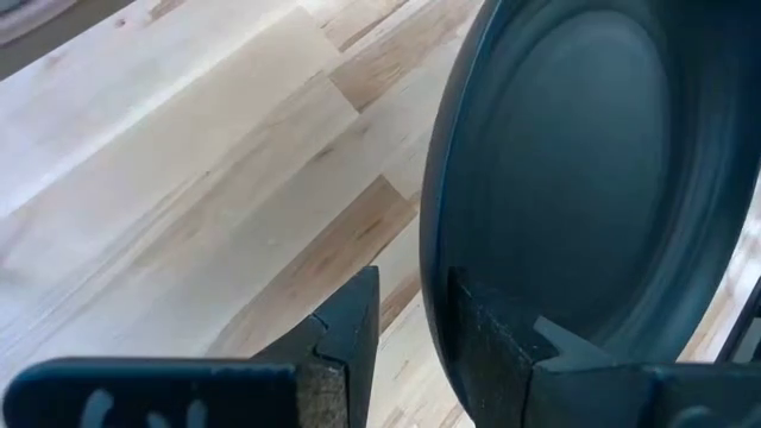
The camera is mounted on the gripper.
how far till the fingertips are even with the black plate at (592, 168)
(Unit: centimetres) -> The fingertips would come level with the black plate after a forward move of 6.2 cm.
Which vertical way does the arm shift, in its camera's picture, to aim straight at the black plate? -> In image space, the end effector points at the black plate after moving up.
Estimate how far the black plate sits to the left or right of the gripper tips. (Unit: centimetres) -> For the fingers to line up with the black plate, the hand should shift 7.8 cm to the right.
